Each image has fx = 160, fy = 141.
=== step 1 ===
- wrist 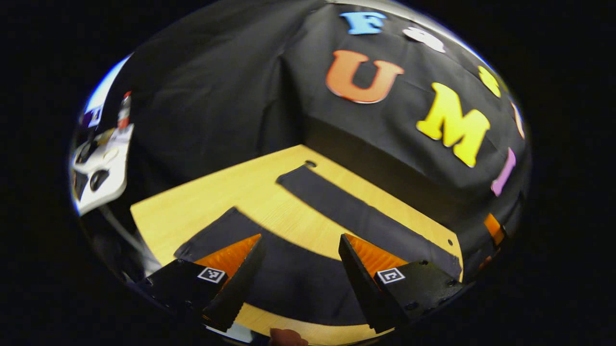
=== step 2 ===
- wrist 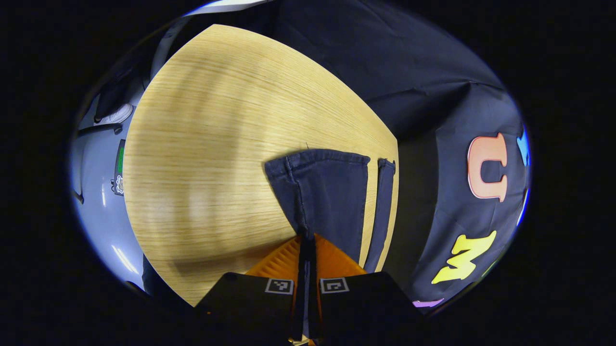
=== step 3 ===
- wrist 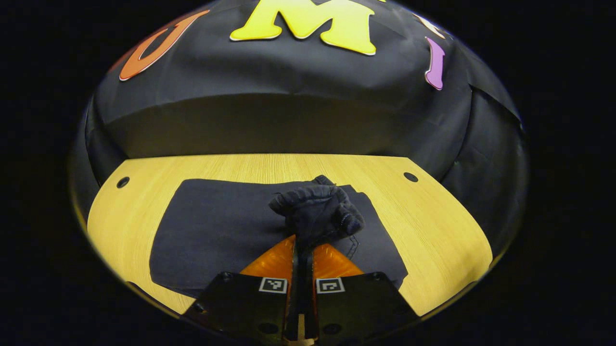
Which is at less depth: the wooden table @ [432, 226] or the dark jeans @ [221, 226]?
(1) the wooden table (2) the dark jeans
(2)
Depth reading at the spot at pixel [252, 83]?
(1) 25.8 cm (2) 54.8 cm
(1)
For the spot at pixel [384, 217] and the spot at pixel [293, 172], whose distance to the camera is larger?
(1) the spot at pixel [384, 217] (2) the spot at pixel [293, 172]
(2)
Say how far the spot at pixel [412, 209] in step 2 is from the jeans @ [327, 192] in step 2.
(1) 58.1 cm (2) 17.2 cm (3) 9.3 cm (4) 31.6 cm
(1)
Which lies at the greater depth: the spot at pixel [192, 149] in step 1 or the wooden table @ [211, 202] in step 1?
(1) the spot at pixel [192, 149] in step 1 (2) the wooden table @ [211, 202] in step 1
(1)
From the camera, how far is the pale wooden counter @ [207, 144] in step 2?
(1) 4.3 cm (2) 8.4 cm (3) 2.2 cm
(2)
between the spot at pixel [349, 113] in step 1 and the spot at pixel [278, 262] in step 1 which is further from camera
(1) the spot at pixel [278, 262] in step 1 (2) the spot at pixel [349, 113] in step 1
(2)
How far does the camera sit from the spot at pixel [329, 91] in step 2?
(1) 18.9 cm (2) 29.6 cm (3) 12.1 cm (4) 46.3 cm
(1)
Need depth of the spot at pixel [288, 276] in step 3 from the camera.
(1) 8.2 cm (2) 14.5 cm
(1)
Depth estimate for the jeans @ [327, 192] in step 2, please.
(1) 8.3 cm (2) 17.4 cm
(2)
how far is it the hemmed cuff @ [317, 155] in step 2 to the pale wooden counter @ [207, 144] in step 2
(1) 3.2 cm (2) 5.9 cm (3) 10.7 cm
(3)
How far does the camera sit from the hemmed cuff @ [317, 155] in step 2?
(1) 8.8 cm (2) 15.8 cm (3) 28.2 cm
(2)
